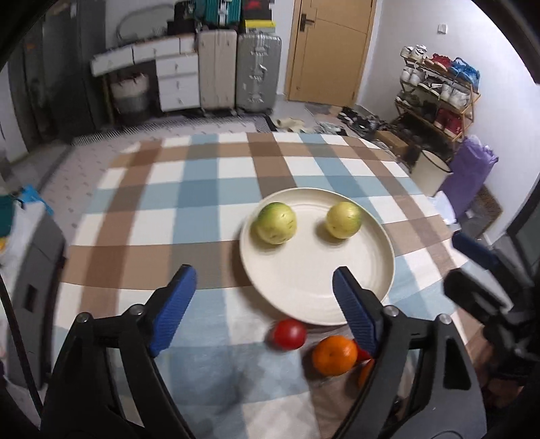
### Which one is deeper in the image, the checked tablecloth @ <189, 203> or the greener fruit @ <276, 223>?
The checked tablecloth.

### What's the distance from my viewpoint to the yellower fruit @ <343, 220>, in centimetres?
Approximately 24.9 cm.

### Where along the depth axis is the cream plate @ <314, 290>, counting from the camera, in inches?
It's 8.6 in away.

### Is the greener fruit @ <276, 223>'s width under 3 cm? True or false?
false

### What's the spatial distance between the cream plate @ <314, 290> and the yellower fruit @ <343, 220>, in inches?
Just about 3.7 in.

